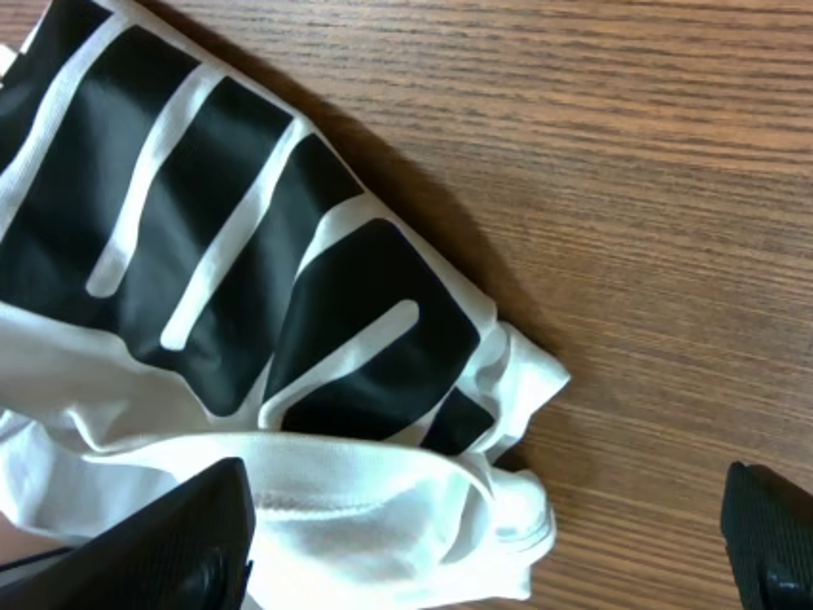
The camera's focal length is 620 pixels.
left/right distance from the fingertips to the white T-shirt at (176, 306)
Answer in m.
0.092 left
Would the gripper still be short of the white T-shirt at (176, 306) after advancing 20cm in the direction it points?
no
